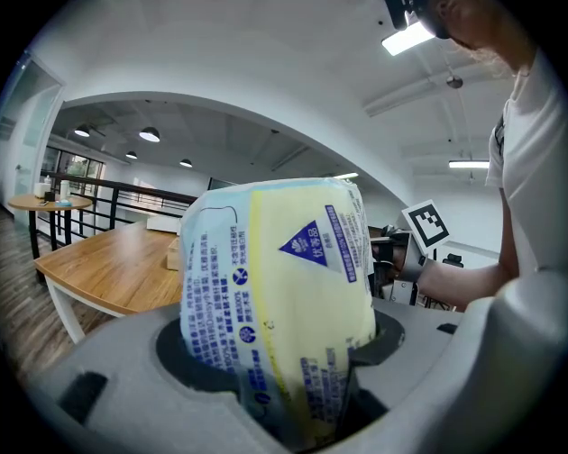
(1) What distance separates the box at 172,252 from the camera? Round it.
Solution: 0.4 m
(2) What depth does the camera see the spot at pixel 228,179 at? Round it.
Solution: 6.3 m
